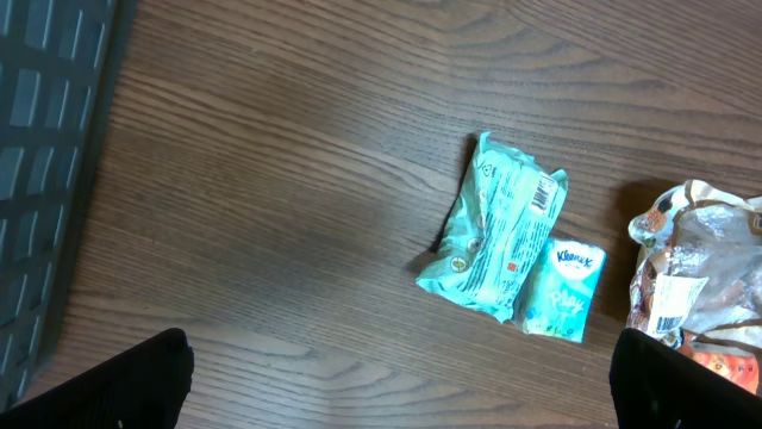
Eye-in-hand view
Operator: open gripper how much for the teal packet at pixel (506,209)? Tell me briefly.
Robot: The real width of the teal packet at pixel (506,209) is roughly 6.9 centimeters.
